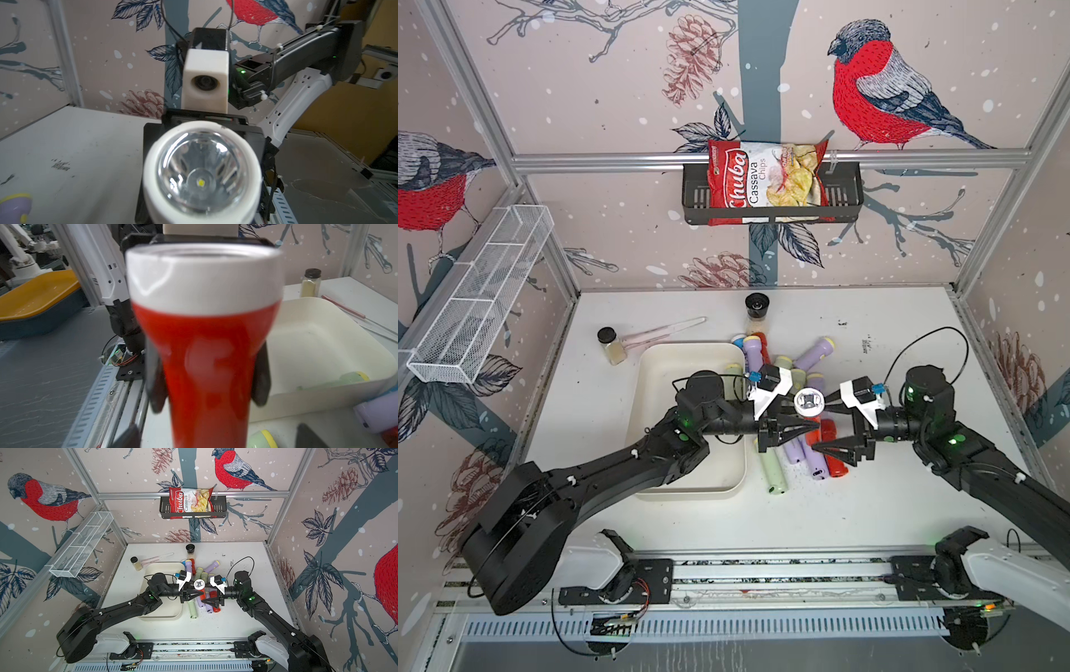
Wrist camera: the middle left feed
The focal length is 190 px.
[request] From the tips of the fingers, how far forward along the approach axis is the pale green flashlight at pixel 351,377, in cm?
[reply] 19.5 centimeters
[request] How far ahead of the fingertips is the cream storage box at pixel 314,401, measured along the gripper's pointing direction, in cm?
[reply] 15.5 centimeters
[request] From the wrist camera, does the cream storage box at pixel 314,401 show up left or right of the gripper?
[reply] right
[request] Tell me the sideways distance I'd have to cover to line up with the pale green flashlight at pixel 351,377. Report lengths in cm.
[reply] 23.2 centimeters to the right
